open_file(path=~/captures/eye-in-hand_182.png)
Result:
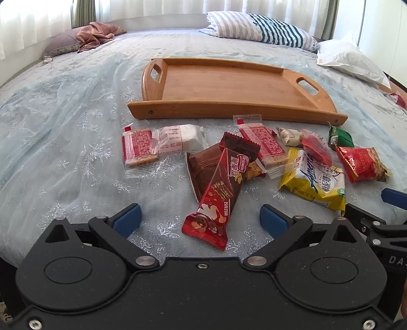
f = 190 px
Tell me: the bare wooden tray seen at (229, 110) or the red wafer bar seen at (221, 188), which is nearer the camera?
The red wafer bar.

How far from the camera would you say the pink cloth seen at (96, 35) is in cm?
Approx. 80.6 centimeters.

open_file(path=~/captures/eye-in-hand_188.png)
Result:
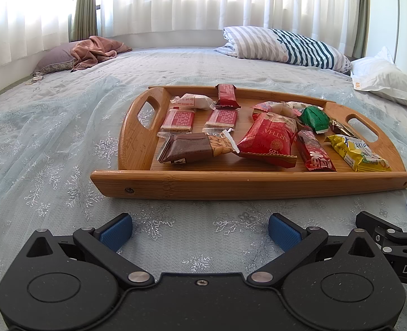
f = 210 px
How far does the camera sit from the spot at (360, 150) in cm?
Approx. 19.5 centimeters.

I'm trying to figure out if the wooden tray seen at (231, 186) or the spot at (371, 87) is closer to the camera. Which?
The wooden tray seen at (231, 186).

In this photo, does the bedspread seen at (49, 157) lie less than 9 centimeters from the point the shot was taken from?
Nope.

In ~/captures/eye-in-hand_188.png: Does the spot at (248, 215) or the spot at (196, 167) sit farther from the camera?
The spot at (196, 167).

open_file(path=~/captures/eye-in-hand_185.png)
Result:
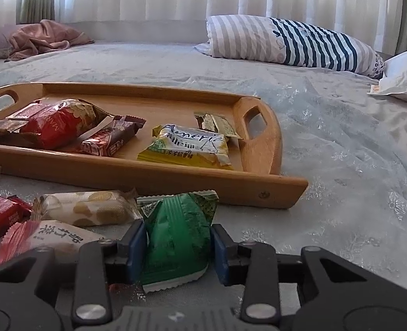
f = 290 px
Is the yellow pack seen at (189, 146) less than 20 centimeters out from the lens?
Nope.

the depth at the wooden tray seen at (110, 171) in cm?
Approx. 20.1 centimeters.

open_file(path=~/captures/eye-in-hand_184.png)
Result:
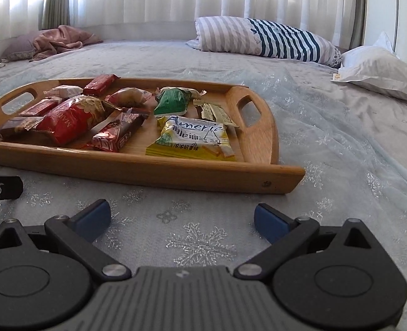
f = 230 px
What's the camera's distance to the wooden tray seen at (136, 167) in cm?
Approx. 16.5 centimeters.

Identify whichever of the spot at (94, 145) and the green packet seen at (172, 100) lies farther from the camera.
The green packet seen at (172, 100).

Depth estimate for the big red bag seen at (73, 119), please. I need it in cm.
Approx. 19.4 centimeters.

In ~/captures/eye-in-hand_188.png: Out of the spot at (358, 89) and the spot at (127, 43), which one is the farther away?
The spot at (127, 43).

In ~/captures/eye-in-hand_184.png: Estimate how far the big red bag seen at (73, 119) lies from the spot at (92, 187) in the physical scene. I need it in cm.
Approx. 7.6 centimeters.

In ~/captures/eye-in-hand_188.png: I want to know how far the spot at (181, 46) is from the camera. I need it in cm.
Approx. 138.2 centimeters.

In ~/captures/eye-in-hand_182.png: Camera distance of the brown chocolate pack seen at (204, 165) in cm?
Approx. 17.4 centimeters.

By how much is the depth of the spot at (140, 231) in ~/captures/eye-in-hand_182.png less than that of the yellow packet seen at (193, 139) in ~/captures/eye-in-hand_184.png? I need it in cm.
6.3 centimeters.

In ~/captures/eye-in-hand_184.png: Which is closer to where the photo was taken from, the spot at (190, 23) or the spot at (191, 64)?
The spot at (191, 64).

